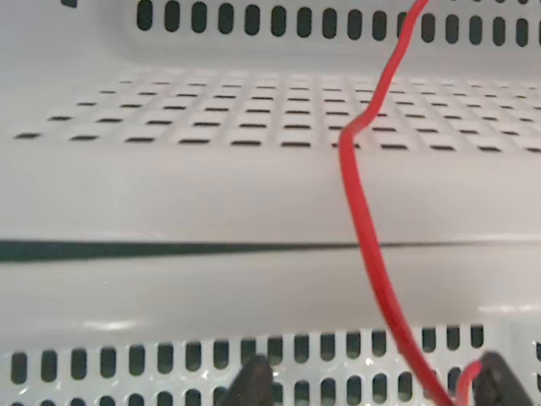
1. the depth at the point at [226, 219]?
Roughly 3.7 inches.
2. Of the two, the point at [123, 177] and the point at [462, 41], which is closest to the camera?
That would be the point at [123, 177].
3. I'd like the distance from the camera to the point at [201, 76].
The point at [201, 76] sits about 6.9 inches away.
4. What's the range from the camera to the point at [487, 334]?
I'd estimate 7.7 inches.
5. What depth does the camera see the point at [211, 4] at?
It's 7.3 inches away.
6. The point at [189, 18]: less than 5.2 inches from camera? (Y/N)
N
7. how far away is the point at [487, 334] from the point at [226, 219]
Around 5.7 inches.
